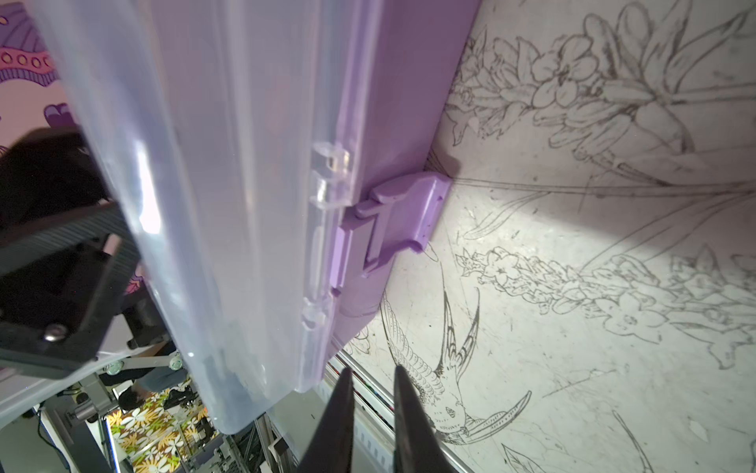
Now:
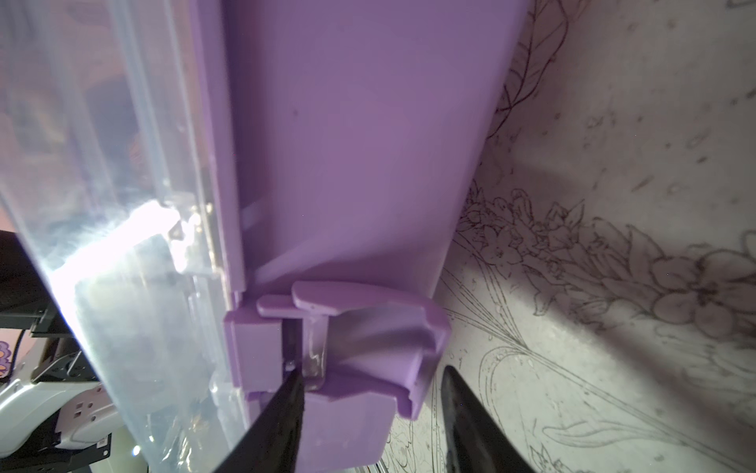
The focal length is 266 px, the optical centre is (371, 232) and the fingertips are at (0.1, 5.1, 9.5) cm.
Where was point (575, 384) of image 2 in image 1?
[484, 187]
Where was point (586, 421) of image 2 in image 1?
[492, 212]
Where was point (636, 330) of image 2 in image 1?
[522, 123]
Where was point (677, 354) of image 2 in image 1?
[545, 129]
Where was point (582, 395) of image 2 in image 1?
[489, 193]
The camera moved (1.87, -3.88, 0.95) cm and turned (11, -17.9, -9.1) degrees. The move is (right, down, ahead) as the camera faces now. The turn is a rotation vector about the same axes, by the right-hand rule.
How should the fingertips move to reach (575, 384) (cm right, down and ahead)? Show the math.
Same point in image 1: (484, 187)
Lens distortion: small, but non-square pixels can throw off triangulation
Estimated depth ~ 10.1 cm
Right of the camera ~ 7.8 cm
Down from the camera ~ 5.4 cm
From the fingertips = (right, down, depth) - fingertips = (7.8, 5.4, 10.1) - (0.1, 5.1, 9.5) = (7.7, 0.3, 0.6) cm
Would closing now pinch that exact spot? no
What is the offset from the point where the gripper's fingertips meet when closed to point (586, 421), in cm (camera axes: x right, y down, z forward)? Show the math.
Same point in image 1: (492, 212)
Lens distortion: small, but non-square pixels can throw off triangulation
Estimated depth ~ 9.9 cm
Right of the camera ~ 8.0 cm
Down from the camera ~ 6.6 cm
From the fingertips = (right, down, depth) - fingertips = (8.0, 6.6, 9.9) - (0.1, 5.1, 9.5) = (7.9, 1.5, 0.4) cm
Would closing now pinch that exact spot? no
